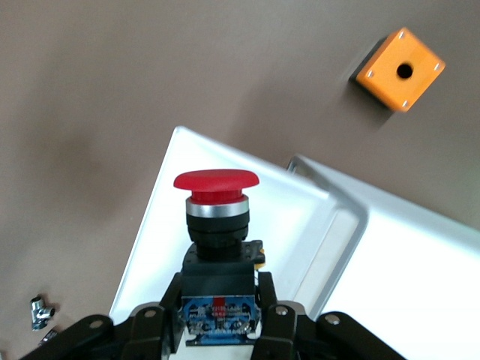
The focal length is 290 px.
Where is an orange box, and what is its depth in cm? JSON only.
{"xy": [400, 70], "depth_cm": 38.0}
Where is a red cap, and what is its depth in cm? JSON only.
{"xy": [217, 187], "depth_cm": 12.8}
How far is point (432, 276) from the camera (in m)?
0.204
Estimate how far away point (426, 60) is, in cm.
37.1
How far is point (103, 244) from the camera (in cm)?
51.8
